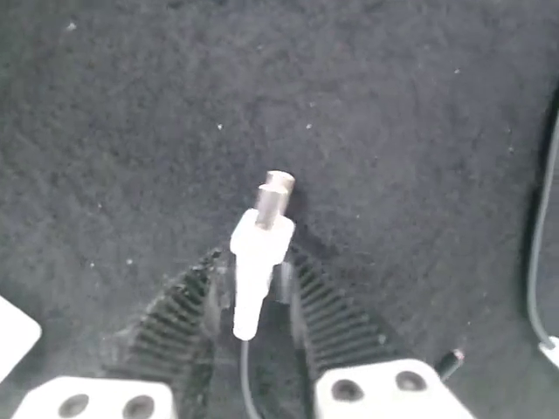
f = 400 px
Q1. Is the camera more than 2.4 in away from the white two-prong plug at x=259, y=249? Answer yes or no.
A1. Yes.

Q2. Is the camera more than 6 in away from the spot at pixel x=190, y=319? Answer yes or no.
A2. No.

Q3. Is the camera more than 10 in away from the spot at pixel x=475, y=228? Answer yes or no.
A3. No.

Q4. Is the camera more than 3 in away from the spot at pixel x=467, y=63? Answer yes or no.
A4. Yes.

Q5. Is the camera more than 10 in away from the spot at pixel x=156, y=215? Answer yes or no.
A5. No.

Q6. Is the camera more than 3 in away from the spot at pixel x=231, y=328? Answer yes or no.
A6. Yes.

